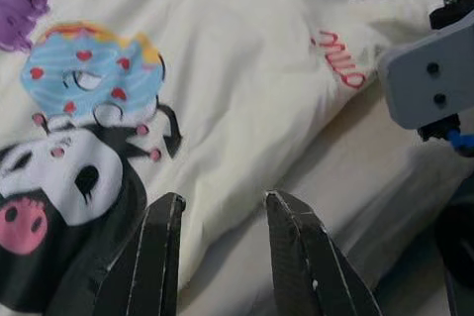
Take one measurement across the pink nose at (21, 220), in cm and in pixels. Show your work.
Actual size ≈ 3.8 cm
Endpoints: (12, 251), (28, 199)
Apparent size = √((28 − 12)² + (251 − 199)²) = 54 px
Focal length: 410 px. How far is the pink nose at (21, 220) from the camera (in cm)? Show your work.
Depth = focal length × actual size / apparent size = 410 × 3.8 / 54 = 28.9 cm
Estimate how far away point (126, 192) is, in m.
0.304
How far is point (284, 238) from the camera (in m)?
0.094
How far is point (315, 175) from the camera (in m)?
0.333
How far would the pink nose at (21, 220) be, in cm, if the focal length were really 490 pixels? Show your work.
Depth = focal length × actual size / apparent size = 490 × 3.8 / 54 = 34.5 cm
